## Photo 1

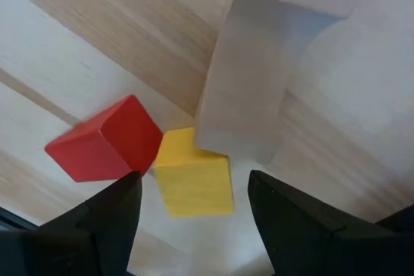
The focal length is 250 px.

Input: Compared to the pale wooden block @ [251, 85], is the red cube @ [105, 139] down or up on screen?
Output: down
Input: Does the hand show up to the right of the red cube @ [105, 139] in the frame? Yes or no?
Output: yes
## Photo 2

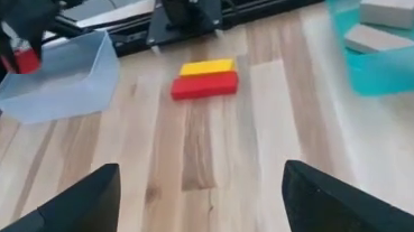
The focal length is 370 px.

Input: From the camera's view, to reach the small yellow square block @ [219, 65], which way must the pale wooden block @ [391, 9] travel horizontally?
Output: left
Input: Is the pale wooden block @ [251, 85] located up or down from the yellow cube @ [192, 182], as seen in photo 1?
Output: up
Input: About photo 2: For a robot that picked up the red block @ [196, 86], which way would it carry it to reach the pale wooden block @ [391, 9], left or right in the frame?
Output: right
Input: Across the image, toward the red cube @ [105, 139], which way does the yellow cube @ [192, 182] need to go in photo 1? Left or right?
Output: left
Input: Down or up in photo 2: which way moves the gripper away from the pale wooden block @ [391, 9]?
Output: down
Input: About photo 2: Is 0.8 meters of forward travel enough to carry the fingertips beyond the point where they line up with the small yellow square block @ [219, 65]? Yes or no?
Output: yes
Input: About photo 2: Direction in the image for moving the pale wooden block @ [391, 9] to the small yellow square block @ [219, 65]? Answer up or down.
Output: down
